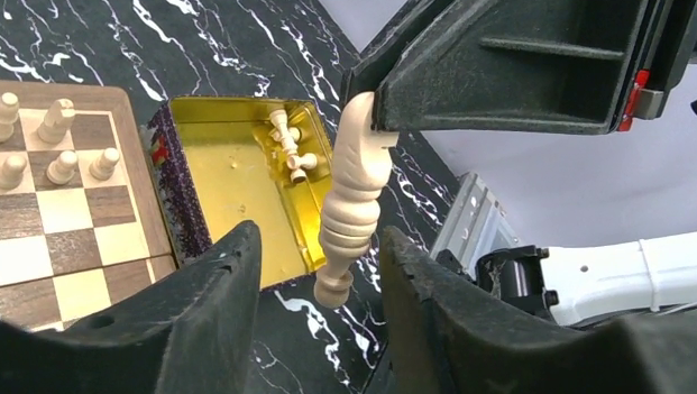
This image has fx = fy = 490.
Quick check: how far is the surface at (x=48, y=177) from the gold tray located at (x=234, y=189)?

16.2 centimetres

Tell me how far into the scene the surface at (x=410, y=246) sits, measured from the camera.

12.2 centimetres

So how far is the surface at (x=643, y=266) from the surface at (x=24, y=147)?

50.0 centimetres

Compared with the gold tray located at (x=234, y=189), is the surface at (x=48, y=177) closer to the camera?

Yes

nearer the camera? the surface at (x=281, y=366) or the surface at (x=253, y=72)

The surface at (x=281, y=366)

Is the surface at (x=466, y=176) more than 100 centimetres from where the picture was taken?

No

